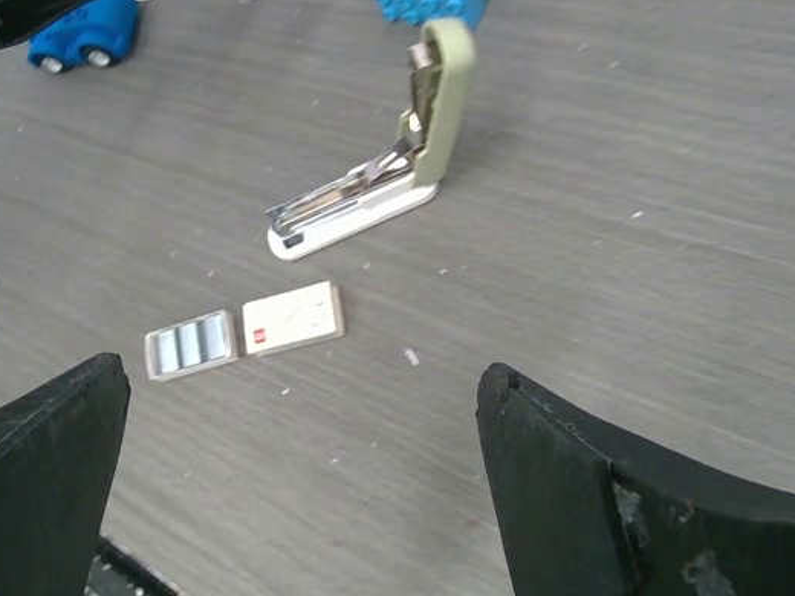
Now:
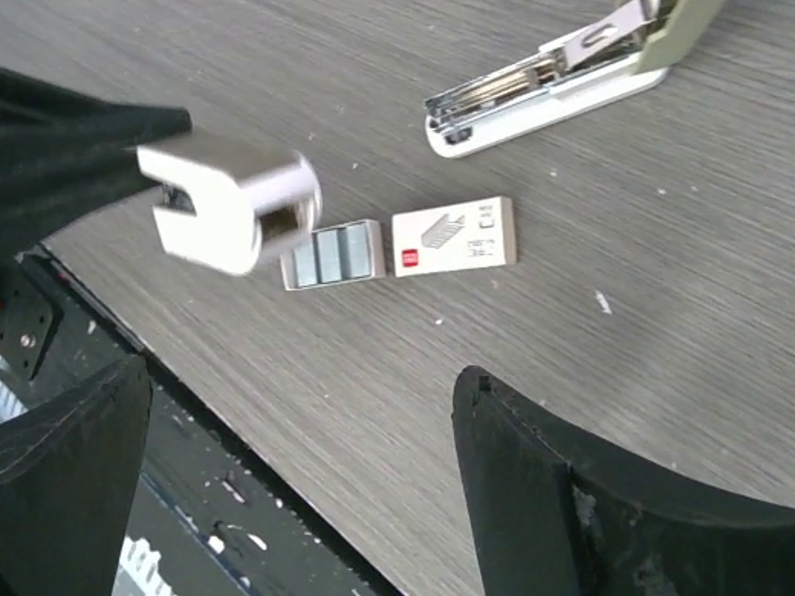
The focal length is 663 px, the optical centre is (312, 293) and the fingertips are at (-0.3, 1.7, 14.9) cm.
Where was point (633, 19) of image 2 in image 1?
[407, 149]
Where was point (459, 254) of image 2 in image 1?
[298, 328]
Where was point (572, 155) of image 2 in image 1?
[377, 251]
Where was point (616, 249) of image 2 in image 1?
[417, 316]
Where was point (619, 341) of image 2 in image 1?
[427, 385]
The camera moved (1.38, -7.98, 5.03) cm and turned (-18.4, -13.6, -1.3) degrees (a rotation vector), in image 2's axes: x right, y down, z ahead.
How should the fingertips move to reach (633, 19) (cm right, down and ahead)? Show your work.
In image 1: (407, 149)
Lens distortion: small
Corrected for the turn = (407, 149) rotated by (18.4, 13.6, 1.3) degrees = (612, -117)
Parallax in y = -117 - 19 = -136 px
Pixels from centre = -117 - 293 = -410 px
Depth = (focal length · move down - pixels from centre · move ahead) / parallax = (663 · (-7.98) - (-410) · 5.03) / (-136) = (-5290.74 - (-2062.3)) / (-136) = -3228.44 / (-136) = 23.7 cm
Right of the camera ≈ 11.7 cm
Down from the camera ≈ -10.0 cm
Offset = (right, down, depth) - fingertips = (11.7, -10.0, 23.7) - (-0.3, 1.7, 14.9) = (12.0, -11.7, 8.8) cm
Is that point where the fingertips would close? no
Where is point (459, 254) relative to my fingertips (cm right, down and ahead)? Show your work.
In image 1: (298, 328)
Lens distortion: small
Corrected for the turn = (298, 328) rotated by (18.4, 13.6, 1.3) degrees = (463, 109)
Parallax in y = 109 - 254 = -145 px
Pixels from centre = 109 - 293 = -184 px
Depth = (focal length · move down - pixels from centre · move ahead) / parallax = (663 · (-7.98) - (-184) · 5.03) / (-145) = (-5290.74 - (-925.52)) / (-145) = -4365.22 / (-145) = 30.1 cm
Right of the camera = (x - centre x) · depth / focal length = (459 - 312) · 30.1 / 663 = 6.7 cm
Down from the camera = (y - centre y) · depth / focal length = (254 - 293) · 30.1 / 663 = -1.8 cm
Offset = (right, down, depth) - fingertips = (6.7, -1.8, 30.1) - (-0.3, 1.7, 14.9) = (7.0, -3.5, 15.2) cm
Is that point where the fingertips would close? no
